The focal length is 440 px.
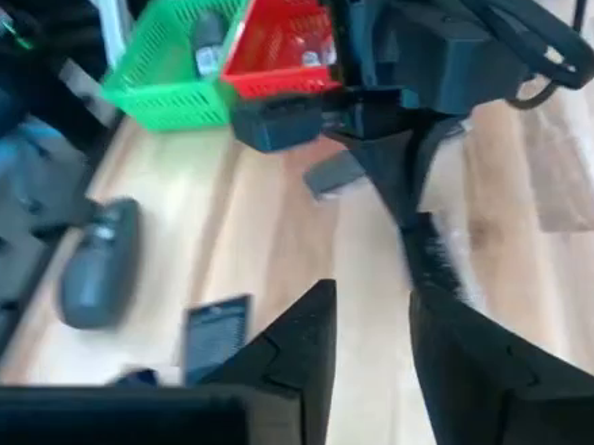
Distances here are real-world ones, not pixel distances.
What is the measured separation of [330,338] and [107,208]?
0.307 m

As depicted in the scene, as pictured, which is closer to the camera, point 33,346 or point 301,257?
point 301,257

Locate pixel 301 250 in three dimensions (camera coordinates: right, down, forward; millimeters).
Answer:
(3, 20, 305)

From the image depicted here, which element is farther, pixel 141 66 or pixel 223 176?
pixel 141 66

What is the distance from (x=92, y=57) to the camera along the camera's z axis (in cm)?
57.3

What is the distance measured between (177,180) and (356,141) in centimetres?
19.9

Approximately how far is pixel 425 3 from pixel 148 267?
0.258 meters

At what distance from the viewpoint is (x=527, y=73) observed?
0.606 ft

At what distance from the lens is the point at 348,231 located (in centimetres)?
30.2

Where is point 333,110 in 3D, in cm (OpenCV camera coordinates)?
(2.0, -5.9, 23.0)

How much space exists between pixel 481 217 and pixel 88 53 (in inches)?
20.30

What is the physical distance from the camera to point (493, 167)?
11.68 inches

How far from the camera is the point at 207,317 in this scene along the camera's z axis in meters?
0.290

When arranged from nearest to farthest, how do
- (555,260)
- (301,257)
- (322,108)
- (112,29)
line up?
(322,108), (555,260), (301,257), (112,29)

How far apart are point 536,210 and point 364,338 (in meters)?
0.137

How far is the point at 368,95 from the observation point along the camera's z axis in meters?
0.228

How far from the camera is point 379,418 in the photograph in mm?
230

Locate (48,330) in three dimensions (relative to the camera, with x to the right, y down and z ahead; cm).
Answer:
(-17.9, 7.8, 33.1)

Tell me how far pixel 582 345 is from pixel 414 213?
0.385 ft

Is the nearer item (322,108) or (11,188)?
(322,108)

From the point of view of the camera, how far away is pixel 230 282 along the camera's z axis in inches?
12.12

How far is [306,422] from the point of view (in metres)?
0.061

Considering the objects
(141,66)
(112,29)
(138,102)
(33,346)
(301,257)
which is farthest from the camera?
(112,29)
